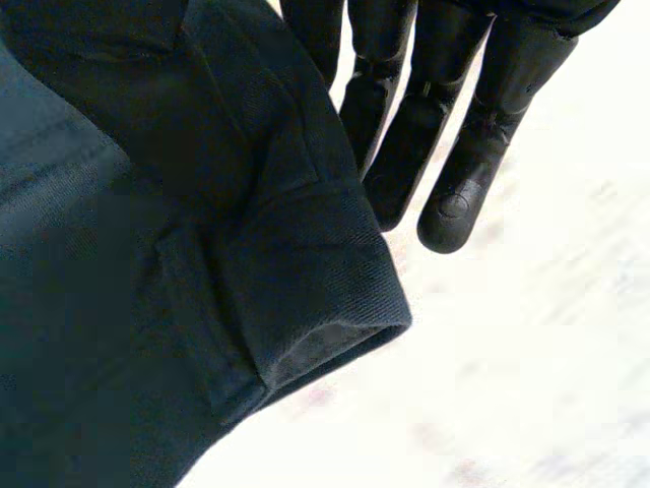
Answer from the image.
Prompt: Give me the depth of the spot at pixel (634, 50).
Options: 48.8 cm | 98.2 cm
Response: 48.8 cm

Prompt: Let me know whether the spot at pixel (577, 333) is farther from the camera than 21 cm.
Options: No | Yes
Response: Yes

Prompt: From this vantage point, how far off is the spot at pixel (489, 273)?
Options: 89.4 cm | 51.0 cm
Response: 51.0 cm

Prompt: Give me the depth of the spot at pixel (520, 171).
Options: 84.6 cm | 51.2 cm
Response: 51.2 cm

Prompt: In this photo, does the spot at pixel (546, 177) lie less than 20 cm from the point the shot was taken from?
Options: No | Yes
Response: No

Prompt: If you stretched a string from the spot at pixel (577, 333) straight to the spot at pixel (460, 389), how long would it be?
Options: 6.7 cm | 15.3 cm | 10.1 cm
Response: 15.3 cm

